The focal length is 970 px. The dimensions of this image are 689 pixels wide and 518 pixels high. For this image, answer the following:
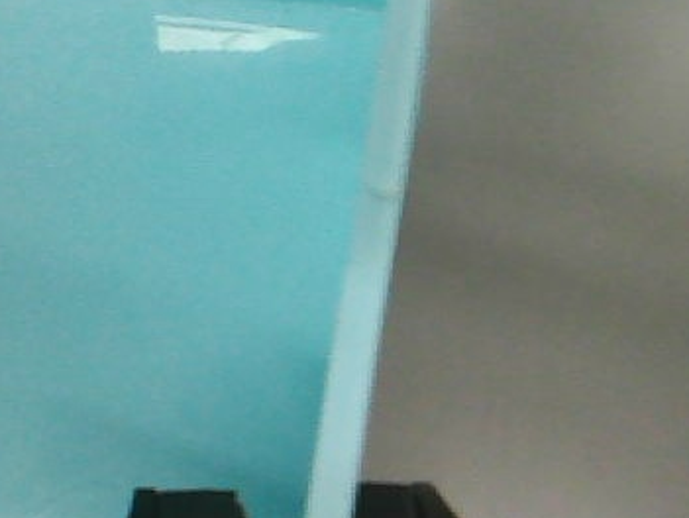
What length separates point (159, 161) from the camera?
0.676 feet

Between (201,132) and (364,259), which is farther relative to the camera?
(201,132)

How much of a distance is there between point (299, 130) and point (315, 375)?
0.175 ft

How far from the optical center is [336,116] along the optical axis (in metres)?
0.21

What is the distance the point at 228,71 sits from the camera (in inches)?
8.14

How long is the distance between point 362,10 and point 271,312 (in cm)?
6.7

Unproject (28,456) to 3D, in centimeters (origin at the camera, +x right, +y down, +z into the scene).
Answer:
(-6.4, 4.0, 19.4)

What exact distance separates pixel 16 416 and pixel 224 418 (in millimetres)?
43

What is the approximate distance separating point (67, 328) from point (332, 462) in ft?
0.38

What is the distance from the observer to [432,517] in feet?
0.33

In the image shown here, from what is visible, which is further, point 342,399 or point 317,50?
point 317,50

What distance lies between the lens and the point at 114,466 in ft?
0.64

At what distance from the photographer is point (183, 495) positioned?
104mm

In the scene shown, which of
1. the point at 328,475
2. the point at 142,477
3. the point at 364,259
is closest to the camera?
the point at 328,475

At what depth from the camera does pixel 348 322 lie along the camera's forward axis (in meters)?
0.12

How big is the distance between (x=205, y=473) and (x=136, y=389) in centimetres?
2.3

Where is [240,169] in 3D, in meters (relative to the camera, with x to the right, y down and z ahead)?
(-0.022, -0.019, 0.207)

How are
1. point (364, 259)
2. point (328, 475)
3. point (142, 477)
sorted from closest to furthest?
point (328, 475) < point (364, 259) < point (142, 477)

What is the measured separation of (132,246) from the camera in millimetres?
203

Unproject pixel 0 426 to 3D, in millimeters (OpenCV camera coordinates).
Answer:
(-70, 34, 195)

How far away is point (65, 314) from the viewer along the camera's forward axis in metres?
0.20

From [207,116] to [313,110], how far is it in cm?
2.3
